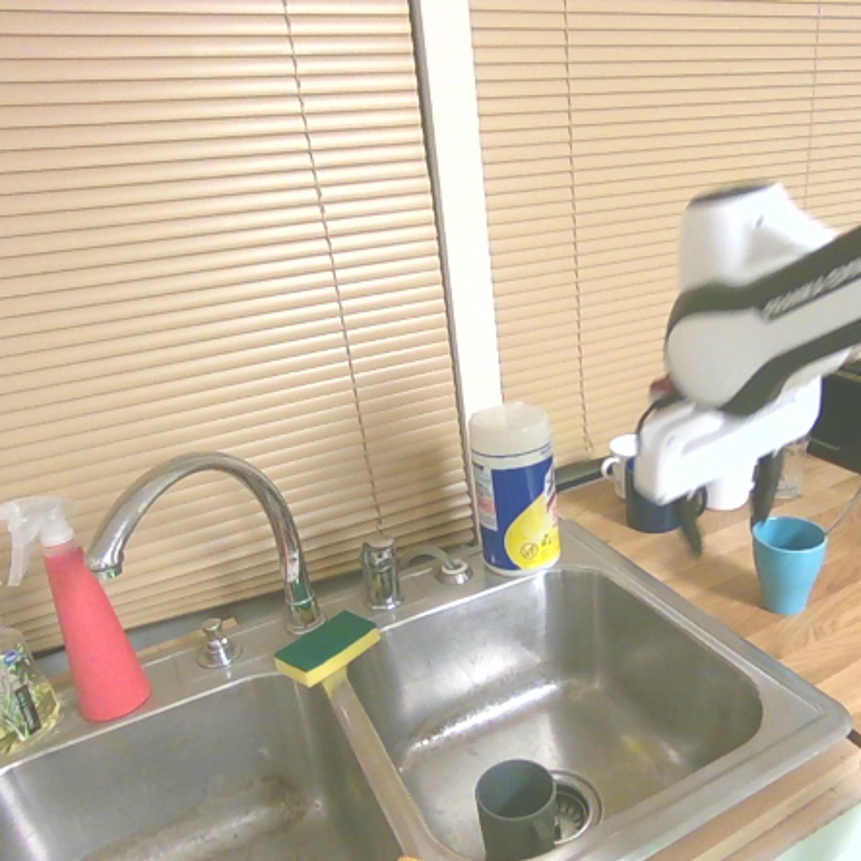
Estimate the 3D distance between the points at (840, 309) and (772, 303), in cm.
4.4
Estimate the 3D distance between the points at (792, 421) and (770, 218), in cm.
22.9
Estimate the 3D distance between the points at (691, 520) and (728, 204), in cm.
29.9
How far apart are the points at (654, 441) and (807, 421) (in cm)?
18.2
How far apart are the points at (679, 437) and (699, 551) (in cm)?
15.1
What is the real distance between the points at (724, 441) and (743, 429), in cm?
2.3
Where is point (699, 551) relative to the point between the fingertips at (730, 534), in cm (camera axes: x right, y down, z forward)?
-3.8, 1.5, -2.6
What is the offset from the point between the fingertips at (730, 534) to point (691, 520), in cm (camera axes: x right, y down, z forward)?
-5.0, -1.8, -5.0
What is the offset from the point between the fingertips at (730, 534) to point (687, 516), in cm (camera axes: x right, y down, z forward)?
-5.3, -2.1, -4.7
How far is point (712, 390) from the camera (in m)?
0.540
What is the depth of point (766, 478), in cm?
77.8
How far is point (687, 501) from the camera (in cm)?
73.4
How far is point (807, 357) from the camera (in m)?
0.481
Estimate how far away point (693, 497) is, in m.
0.730
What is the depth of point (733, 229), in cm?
59.4
